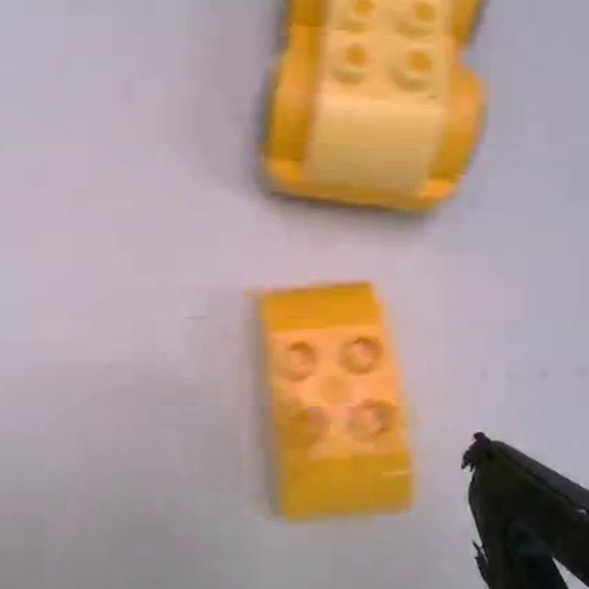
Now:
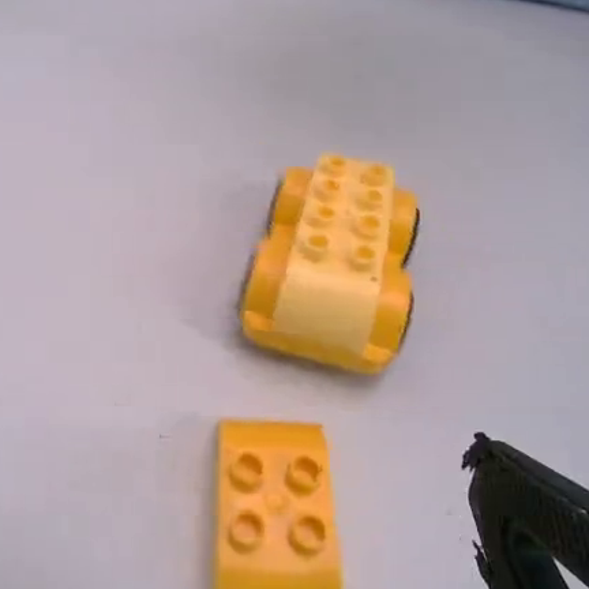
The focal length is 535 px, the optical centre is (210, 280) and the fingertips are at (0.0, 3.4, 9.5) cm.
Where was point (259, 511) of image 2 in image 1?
[315, 401]
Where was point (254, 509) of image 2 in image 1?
[310, 399]
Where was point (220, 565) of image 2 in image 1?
[279, 460]
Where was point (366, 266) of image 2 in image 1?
[421, 82]
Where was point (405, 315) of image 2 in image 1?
[474, 133]
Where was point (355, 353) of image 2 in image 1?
[410, 195]
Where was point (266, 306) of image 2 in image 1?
[296, 151]
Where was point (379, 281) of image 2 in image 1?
[440, 98]
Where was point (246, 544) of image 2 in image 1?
[305, 437]
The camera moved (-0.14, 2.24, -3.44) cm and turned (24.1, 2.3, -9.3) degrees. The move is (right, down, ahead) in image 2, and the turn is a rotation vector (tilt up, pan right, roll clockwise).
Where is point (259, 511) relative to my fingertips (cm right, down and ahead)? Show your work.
In image 1: (315, 401)
Lens distortion: small
With the camera's turn undone = (315, 401) rotated by (-24.1, -2.3, 9.3) degrees = (267, 697)
Disparity in y = 697 - 511 = 186 px
Pixels from centre = 697 - 280 = 417 px
Depth = (focal length · move down - pixels from centre · move ahead) / disparity = (535 · 2.24 - 417 · (-3.44)) / 186 = (1198.4 - (-1434.48)) / 186 = 2632.88 / 186 = 14.2 cm
Right of the camera = (x - centre x) · depth / focal length = (259 - 210) · 14.2 / 535 = 1.3 cm
Down from the camera = (y - centre y) · depth / focal length = (511 - 280) · 14.2 / 535 = 6.1 cm
Offset = (right, down, depth) - fingertips = (1.3, 6.1, 14.2) - (0.0, 3.4, 9.5) = (1.3, 2.7, 4.7) cm
Would the fingertips close on that exact spot? no
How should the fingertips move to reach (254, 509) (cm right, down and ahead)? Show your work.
In image 1: (310, 399)
Lens distortion: small
With the camera's turn undone = (310, 399) rotated by (-24.1, -2.3, 9.3) degrees = (261, 693)
Disparity in y = 693 - 509 = 184 px
Pixels from centre = 693 - 280 = 413 px
Depth = (focal length · move down - pixels from centre · move ahead) / disparity = (535 · 2.24 - 413 · (-3.44)) / 184 = (1198.4 - (-1420.72)) / 184 = 2619.12 / 184 = 14.2 cm
Right of the camera = (x - centre x) · depth / focal length = (254 - 210) · 14.2 / 535 = 1.2 cm
Down from the camera = (y - centre y) · depth / focal length = (509 - 280) · 14.2 / 535 = 6.1 cm
Offset = (right, down, depth) - fingertips = (1.2, 6.1, 14.2) - (0.0, 3.4, 9.5) = (1.2, 2.7, 4.7) cm
Would the fingertips close on that exact spot? no
